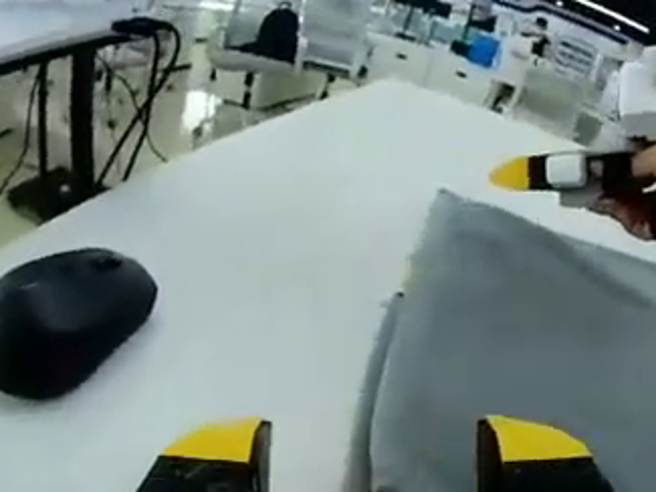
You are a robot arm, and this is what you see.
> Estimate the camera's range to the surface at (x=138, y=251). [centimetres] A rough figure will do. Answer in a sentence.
The distance from the camera to the surface at (x=138, y=251) is 25 cm.
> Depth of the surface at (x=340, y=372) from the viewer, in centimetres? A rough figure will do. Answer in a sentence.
From the viewpoint of this photo, the surface at (x=340, y=372) is 20 cm away.
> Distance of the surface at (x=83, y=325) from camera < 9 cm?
nope
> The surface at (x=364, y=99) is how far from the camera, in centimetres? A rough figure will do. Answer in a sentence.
Looking through the camera, the surface at (x=364, y=99) is about 74 cm away.
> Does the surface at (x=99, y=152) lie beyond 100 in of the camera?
nope
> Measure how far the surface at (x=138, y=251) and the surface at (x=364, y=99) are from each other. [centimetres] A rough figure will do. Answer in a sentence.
The surface at (x=138, y=251) and the surface at (x=364, y=99) are 59 cm apart.
